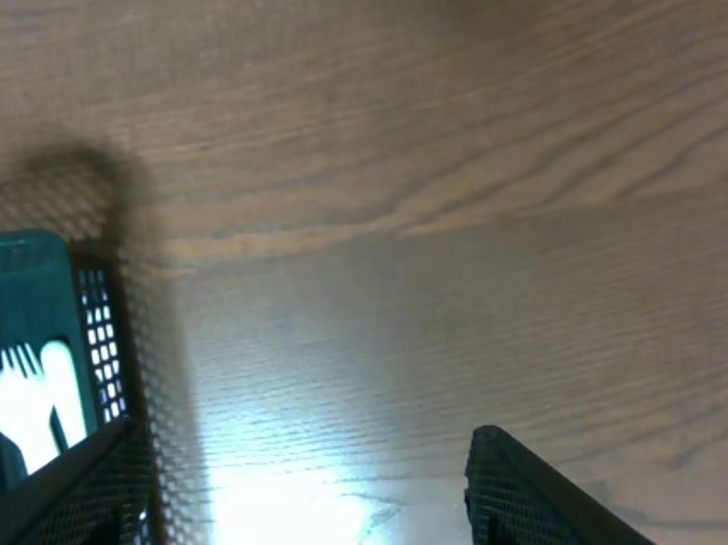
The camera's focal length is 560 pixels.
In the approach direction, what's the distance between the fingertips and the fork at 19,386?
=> Roughly 0.240m ahead of the tips.
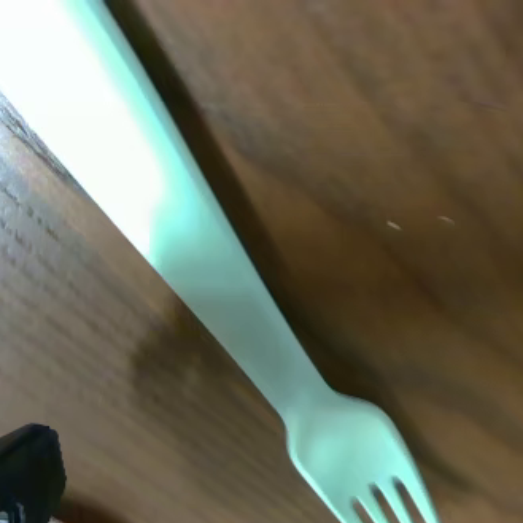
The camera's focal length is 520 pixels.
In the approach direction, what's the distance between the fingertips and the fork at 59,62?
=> Roughly 0.025m ahead of the tips.
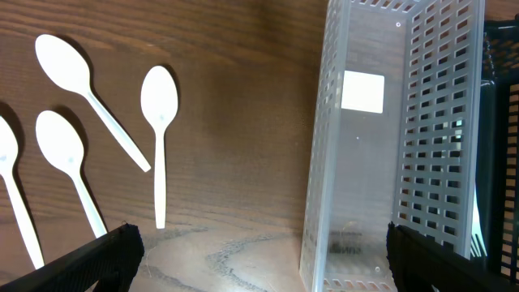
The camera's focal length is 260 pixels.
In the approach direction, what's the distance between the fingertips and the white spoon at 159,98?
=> Roughly 0.204m ahead of the tips.
